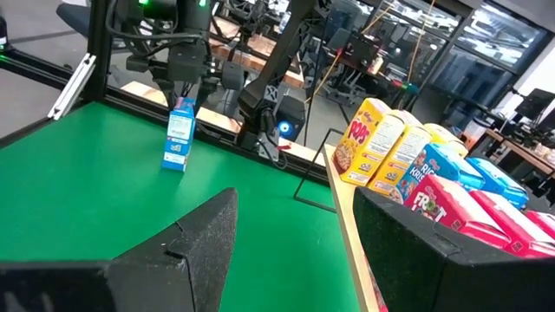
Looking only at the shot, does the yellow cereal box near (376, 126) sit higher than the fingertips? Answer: yes
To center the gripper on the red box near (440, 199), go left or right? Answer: right
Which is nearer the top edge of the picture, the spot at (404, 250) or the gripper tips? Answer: the gripper tips
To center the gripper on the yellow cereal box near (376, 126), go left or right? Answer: right
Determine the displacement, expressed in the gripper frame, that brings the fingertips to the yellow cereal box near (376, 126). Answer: 13.8 cm right, then 5.2 cm down, then 30.5 cm forward
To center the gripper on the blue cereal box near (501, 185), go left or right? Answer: right
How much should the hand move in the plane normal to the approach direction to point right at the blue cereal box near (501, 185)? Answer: 26.0 cm right, then 9.7 cm down
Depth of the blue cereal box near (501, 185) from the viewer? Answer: 33.4 cm
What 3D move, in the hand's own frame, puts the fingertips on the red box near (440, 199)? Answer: 13.3 cm right, then 6.7 cm down, then 11.8 cm forward
